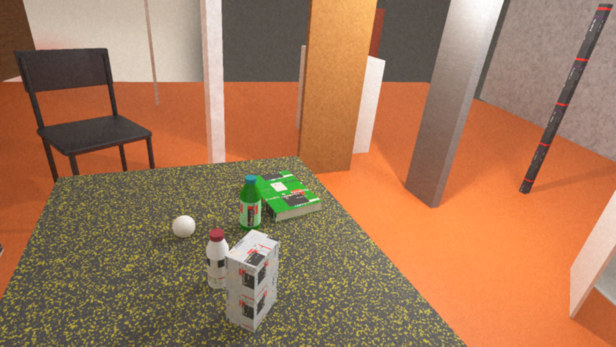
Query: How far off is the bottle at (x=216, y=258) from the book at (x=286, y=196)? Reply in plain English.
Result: Looks like 0.39m.
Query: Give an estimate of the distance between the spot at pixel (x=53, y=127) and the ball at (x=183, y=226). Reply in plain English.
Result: Roughly 1.47m.
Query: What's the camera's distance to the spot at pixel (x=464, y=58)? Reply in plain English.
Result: It's 1.92m away.
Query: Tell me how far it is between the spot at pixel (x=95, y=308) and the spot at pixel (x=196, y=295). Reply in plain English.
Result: Roughly 0.19m.
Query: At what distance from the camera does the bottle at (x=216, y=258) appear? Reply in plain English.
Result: It's 0.70m away.
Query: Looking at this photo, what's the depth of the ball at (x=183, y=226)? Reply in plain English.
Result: Looks like 0.85m.
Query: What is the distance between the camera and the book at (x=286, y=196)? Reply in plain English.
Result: Its depth is about 1.05m.
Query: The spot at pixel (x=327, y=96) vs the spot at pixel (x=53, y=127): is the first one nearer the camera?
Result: No
